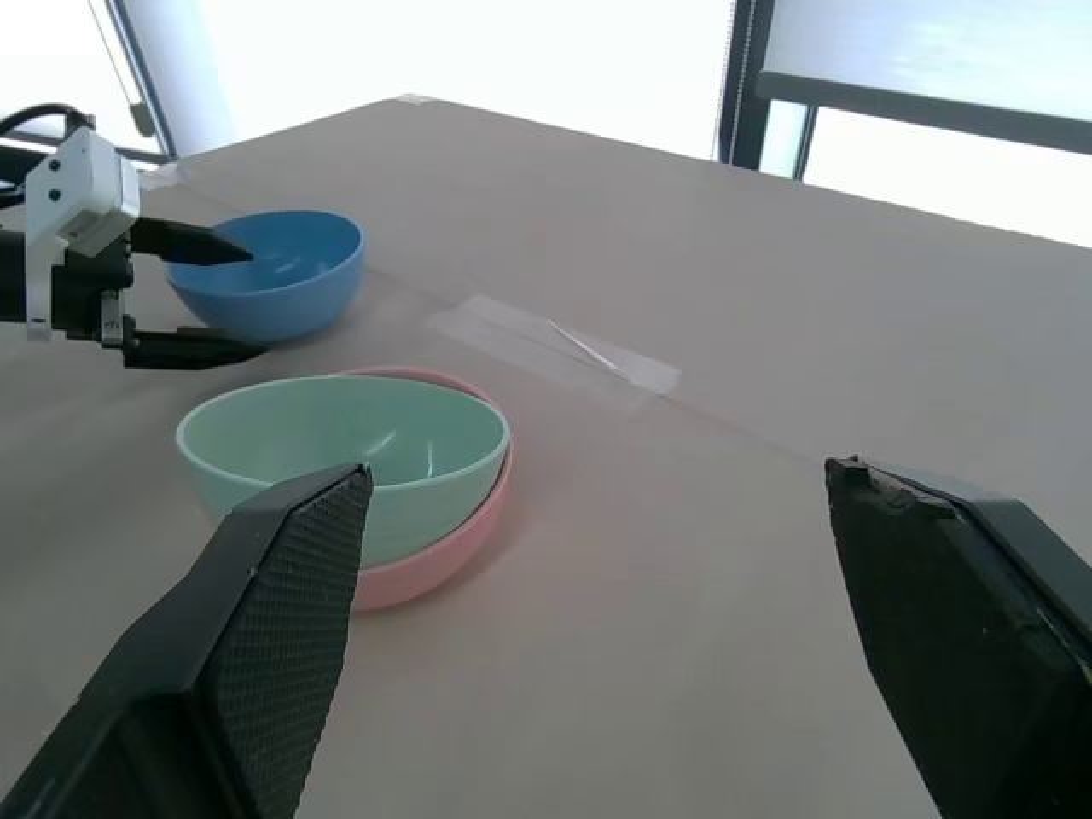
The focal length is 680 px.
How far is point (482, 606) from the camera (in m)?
0.299
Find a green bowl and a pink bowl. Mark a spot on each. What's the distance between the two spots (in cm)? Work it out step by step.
Green bowl: at (434, 442), depth ≈ 34.3 cm
Pink bowl: at (388, 584), depth ≈ 27.2 cm
Gap across the image ≈ 5.4 cm
Depth gap = 34.3 - 27.2 = 7.1 cm
Straight-line distance = √(gap across the image² + depth gap²) = √(5.4² + 7.1²) = 8.9 cm
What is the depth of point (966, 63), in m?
0.813
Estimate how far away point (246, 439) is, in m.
0.318
